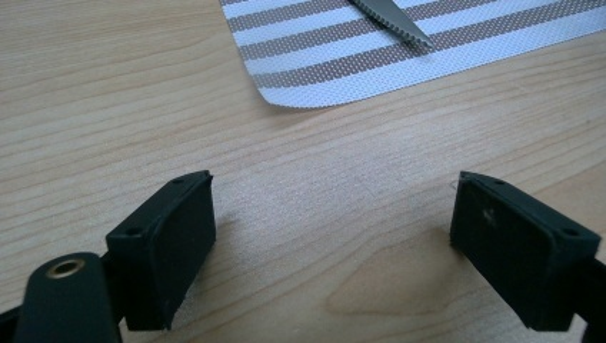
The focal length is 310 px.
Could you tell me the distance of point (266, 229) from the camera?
4.11 inches

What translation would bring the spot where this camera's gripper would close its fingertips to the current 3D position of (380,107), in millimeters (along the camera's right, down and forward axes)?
(23, -34, 16)

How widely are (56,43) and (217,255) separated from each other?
0.13m

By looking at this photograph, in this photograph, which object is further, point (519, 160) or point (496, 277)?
point (519, 160)

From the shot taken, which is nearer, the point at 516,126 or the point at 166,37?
the point at 516,126

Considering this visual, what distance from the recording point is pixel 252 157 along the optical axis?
11.7 centimetres

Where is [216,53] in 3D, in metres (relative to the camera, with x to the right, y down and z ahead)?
(-0.040, -0.055, 0.143)

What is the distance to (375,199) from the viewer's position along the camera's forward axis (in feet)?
0.36

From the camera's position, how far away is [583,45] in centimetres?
14.8

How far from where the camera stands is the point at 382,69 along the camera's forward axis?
13.9 cm

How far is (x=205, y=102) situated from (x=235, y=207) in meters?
0.05

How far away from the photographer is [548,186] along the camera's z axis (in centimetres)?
11.3

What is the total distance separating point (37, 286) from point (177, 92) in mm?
95

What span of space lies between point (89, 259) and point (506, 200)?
9.0 cm

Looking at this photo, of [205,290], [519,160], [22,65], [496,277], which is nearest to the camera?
[496,277]

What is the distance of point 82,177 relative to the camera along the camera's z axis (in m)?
0.11

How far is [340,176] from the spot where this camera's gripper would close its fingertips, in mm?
7

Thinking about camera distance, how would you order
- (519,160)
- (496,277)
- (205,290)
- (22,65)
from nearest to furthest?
(496,277)
(205,290)
(519,160)
(22,65)

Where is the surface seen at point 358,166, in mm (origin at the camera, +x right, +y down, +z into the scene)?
(20, -2, 116)

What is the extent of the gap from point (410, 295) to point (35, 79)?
0.17 metres

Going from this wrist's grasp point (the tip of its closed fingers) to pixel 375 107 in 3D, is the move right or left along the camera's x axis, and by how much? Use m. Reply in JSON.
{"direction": "right", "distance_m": 0.020}

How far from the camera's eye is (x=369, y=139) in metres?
0.12

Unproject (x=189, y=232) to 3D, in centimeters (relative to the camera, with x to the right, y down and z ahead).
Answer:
(-2.8, 1.5, 7.7)

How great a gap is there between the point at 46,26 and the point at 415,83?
179mm

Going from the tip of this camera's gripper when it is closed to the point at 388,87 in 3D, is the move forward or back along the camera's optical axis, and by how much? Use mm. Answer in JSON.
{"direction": "forward", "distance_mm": 20}

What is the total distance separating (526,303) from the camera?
66 mm
